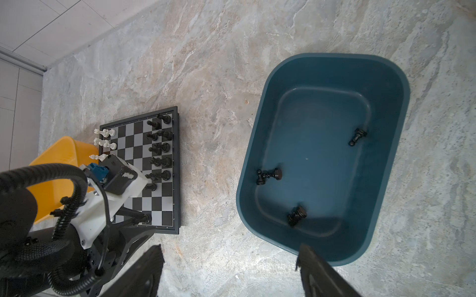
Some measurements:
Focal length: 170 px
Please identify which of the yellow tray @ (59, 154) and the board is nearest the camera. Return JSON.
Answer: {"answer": "board"}
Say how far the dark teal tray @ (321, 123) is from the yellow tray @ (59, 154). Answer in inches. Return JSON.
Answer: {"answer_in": 26.0}
